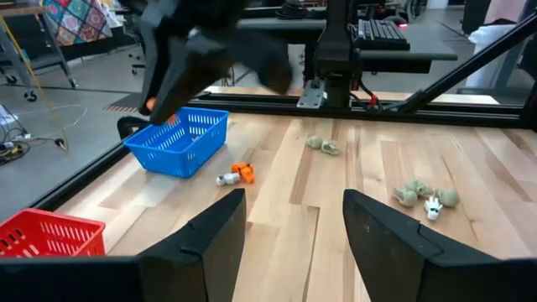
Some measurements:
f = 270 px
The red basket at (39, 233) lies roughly 33.7 cm from the fingertips.
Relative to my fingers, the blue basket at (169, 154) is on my left.
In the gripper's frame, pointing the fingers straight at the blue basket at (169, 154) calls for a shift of 16.0 cm to the left and 8.1 cm down.
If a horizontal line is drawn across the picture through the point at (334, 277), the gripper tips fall above it.
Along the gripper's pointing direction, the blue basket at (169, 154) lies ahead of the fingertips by 27.4 cm.
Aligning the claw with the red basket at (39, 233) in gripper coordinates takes 26.9 cm to the left and 13.2 cm down.
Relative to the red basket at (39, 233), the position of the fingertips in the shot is higher.
